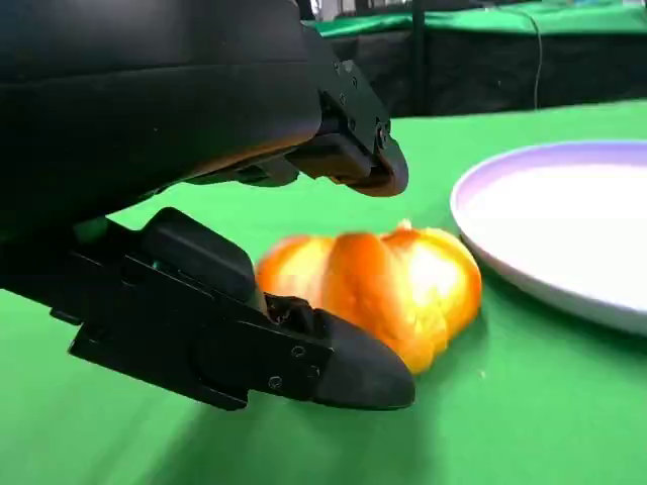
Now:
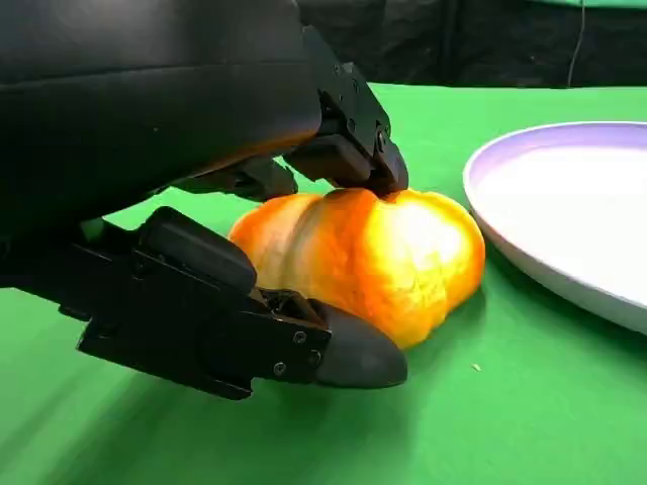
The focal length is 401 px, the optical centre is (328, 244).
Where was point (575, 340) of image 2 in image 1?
[572, 345]
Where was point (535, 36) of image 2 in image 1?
[499, 64]
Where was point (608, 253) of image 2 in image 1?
[591, 262]
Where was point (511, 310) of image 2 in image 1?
[510, 323]
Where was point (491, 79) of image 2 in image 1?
[463, 105]
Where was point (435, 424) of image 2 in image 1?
[455, 435]
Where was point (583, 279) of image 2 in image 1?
[572, 289]
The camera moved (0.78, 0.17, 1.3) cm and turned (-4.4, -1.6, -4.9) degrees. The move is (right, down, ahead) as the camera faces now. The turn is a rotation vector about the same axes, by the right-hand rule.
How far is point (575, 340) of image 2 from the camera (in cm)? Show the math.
Same point in image 1: (572, 345)
Lens distortion: small
With the camera's turn undone = (572, 345) rotated by (4.4, 1.6, 4.9) degrees = (575, 335)
Parallax in y = 335 - 340 = -5 px, too small to triangulate
Depth ~ 14.2 cm
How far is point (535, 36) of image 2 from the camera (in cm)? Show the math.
Same point in image 1: (499, 64)
Lens distortion: small
With the camera's turn undone = (499, 64) rotated by (4.4, 1.6, 4.9) degrees = (536, 40)
Parallax in y = 40 - 36 = 4 px, too small to triangulate
Depth ~ 74.1 cm
